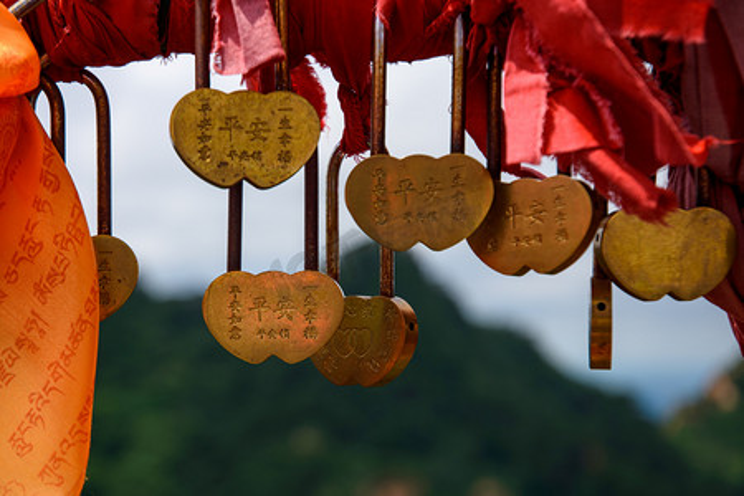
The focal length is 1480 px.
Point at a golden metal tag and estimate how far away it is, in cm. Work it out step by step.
Position in the image: (243, 136)
Edges: (171, 133), (316, 138)
Span in pixels = sqrt((316 - 171)^2 + (138 - 133)^2) = 145 px
Actual span: about 5.3 cm
Distance = focal length * actual span / span in pixels = 1480 * 5.3 / 145 = 54.1 cm
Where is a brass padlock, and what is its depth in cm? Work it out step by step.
Position in the image: (104, 242)
Edges: (91, 73), (114, 311)
Span in pixels = sqrt((114 - 91)^2 + (311 - 73)^2) = 239 px
Actual span: about 9.4 cm
Distance = focal length * actual span / span in pixels = 1480 * 9.4 / 239 = 58.2 cm
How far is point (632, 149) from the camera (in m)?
0.519
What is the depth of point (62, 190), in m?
0.568
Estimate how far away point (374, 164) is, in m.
0.533
